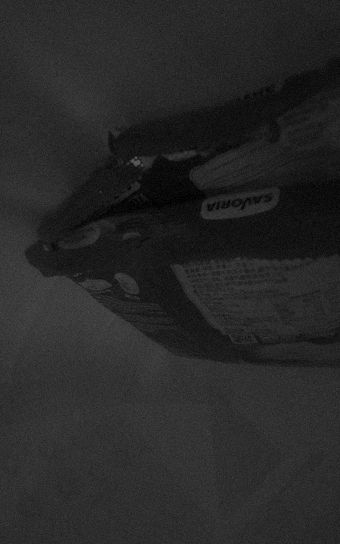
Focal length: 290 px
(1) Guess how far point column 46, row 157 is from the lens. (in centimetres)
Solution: Roughly 15.3 cm.
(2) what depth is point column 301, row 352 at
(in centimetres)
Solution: Roughly 15.9 cm.
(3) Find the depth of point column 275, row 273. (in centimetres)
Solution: Roughly 10.9 cm.
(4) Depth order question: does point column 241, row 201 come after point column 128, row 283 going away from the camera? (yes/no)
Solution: No.
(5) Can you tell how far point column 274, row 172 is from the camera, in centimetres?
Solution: Roughly 10.1 cm.
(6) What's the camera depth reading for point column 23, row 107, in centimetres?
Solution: Roughly 14.0 cm.
